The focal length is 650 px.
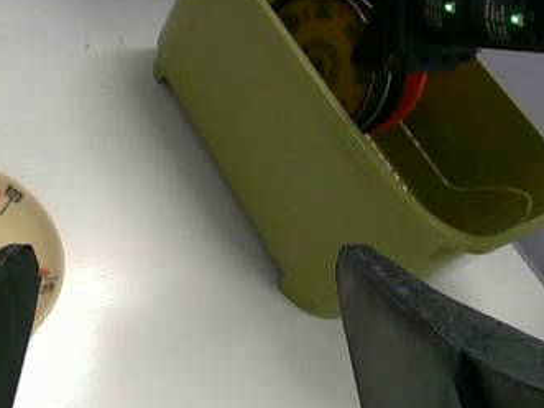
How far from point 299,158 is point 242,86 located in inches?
3.27

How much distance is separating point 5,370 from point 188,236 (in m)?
0.408

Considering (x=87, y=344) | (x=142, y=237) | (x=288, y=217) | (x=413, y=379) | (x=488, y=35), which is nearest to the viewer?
(x=413, y=379)

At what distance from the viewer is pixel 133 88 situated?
1.971ft

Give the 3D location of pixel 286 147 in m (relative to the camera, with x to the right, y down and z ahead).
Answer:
(0.011, -0.045, 0.517)

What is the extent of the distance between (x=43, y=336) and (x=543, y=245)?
2.230 feet

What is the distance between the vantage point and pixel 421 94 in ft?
2.319

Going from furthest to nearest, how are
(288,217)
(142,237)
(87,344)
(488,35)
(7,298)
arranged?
1. (288,217)
2. (142,237)
3. (488,35)
4. (87,344)
5. (7,298)

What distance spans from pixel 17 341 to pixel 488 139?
0.608m

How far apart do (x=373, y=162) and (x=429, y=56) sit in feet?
0.369

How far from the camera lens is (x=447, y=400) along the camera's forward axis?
3.41 inches

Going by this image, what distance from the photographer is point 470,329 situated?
0.313ft

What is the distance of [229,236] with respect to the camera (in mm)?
559

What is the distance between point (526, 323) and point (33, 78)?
1.905 feet

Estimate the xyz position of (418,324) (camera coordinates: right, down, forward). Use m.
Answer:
(0.021, 0.018, 0.097)

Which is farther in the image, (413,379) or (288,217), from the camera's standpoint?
(288,217)

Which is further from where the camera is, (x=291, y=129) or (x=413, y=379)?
(x=291, y=129)

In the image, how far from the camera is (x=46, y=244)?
44.5cm

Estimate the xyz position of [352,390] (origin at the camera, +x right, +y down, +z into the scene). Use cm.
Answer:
(6.4, 15.2, 53.6)

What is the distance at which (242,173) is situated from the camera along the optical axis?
57.0cm

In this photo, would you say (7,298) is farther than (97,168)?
No

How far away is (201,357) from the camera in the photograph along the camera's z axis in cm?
47.0

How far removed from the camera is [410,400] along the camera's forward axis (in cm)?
10.3
